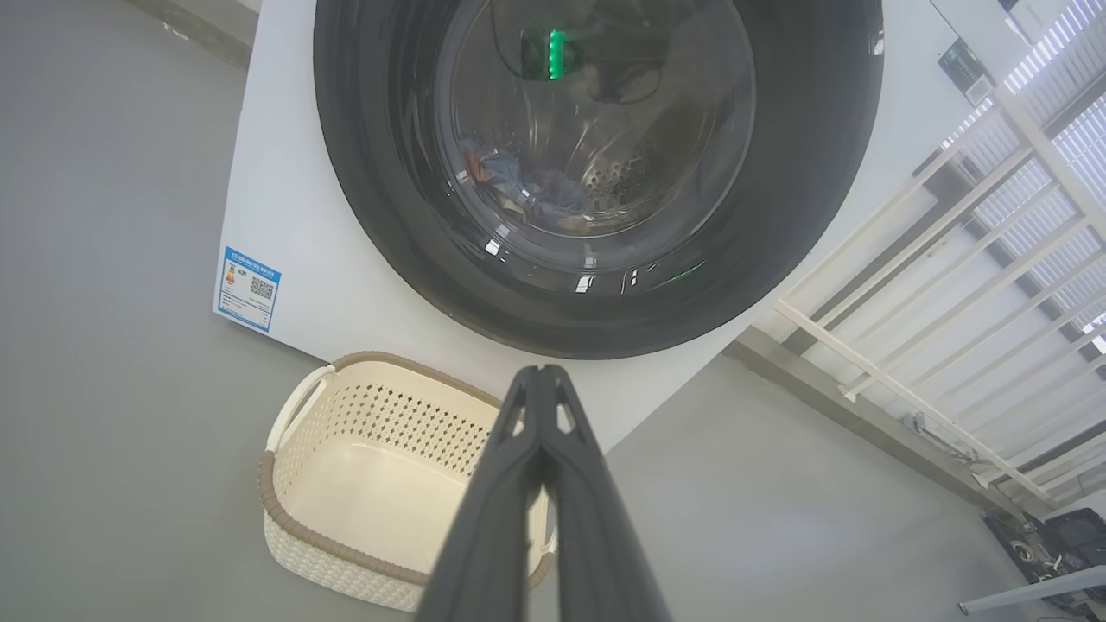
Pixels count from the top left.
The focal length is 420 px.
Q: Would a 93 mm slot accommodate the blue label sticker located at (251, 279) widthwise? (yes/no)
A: yes
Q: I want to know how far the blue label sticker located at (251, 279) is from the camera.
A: The depth is 50.1 cm.
